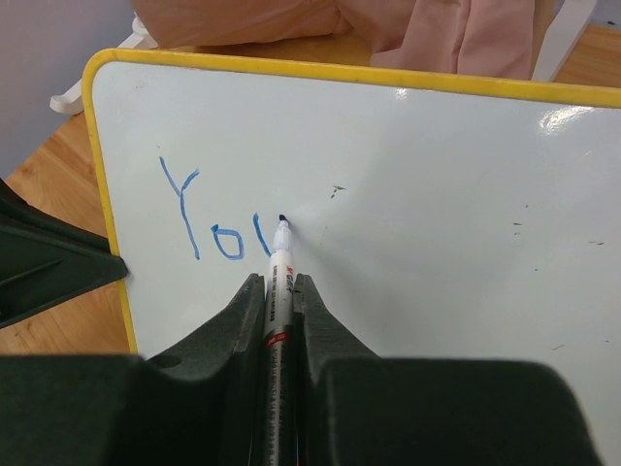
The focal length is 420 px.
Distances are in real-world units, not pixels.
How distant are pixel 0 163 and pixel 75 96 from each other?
0.473 ft

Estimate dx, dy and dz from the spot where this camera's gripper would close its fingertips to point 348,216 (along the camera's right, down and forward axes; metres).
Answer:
(0.027, -0.026, 0.032)

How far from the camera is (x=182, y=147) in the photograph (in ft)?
0.64

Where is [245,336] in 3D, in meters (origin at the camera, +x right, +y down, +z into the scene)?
(-0.014, 0.022, 0.090)

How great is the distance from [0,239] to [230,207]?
0.14 m

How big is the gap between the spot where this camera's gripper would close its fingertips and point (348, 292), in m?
0.06

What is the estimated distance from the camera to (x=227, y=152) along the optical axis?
189 mm

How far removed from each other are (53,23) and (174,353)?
65.1 cm

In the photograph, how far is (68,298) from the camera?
0.786 feet

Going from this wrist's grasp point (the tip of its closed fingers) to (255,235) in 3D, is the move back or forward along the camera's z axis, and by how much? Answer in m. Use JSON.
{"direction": "forward", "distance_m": 0.054}

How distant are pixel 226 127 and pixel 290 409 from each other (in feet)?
0.42

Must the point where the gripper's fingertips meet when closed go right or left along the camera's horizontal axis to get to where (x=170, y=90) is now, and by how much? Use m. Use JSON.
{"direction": "left", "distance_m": 0.053}

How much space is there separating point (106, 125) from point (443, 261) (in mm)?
172

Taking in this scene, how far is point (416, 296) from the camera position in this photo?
186 mm

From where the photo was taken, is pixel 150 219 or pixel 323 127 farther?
pixel 150 219

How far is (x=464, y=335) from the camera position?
18.6cm

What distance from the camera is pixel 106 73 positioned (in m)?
0.19

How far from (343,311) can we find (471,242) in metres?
0.07

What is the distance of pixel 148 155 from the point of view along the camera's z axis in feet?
0.67

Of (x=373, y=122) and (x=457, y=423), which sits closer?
(x=457, y=423)

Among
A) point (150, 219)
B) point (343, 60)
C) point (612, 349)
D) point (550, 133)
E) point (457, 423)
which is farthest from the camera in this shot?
point (343, 60)

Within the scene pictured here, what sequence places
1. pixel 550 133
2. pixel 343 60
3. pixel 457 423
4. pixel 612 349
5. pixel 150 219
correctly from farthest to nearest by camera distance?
pixel 343 60
pixel 150 219
pixel 612 349
pixel 550 133
pixel 457 423

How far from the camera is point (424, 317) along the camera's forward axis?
0.19m

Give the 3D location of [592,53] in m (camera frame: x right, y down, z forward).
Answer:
(0.294, -0.187, 0.437)

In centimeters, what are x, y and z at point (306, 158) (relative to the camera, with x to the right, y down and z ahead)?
(-0.2, -3.1, 17.7)

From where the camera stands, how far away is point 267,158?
18.3 cm

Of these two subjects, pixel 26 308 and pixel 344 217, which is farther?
pixel 26 308
